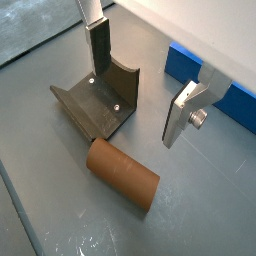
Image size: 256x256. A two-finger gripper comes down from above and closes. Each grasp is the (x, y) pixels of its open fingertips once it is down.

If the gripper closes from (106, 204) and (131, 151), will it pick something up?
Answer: Yes

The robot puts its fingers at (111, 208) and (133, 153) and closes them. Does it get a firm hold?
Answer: Yes

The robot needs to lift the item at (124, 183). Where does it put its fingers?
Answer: [[121, 143], [122, 219]]

